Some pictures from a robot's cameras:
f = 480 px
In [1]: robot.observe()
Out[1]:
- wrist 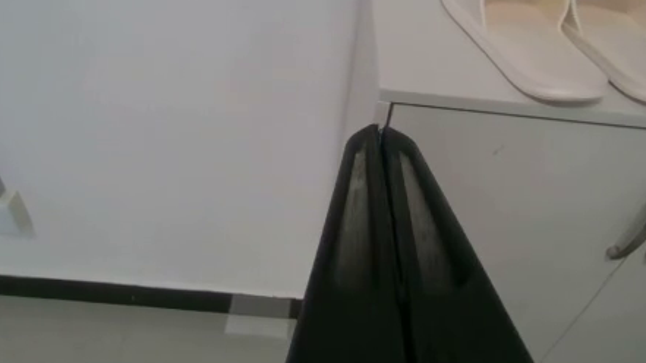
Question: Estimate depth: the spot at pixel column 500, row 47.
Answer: The depth is 0.34 m.

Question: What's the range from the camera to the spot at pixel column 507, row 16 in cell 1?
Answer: I'd say 0.37 m.

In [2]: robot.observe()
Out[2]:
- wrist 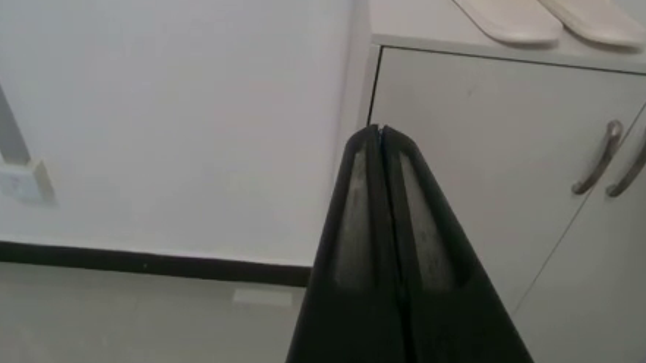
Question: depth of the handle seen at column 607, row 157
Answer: Around 0.43 m.

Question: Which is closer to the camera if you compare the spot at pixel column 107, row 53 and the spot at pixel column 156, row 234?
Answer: Going with the spot at pixel column 107, row 53.

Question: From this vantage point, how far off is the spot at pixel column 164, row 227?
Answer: I'd estimate 0.94 m.

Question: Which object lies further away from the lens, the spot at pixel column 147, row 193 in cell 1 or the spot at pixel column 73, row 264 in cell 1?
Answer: The spot at pixel column 73, row 264 in cell 1.

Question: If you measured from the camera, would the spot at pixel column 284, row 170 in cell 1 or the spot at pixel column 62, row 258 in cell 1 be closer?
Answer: The spot at pixel column 284, row 170 in cell 1 is nearer.

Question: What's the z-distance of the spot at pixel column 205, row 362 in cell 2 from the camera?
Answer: About 0.92 m.

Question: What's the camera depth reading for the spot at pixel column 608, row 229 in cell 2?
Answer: 0.52 m.

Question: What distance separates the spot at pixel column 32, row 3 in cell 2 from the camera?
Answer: That's 0.65 m.

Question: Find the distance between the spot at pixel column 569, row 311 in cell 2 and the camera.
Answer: Close to 0.63 m.

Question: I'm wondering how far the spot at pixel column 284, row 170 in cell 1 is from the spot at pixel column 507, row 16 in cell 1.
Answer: Estimated: 0.42 m.

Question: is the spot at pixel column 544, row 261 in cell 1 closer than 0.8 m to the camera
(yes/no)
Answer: Yes.

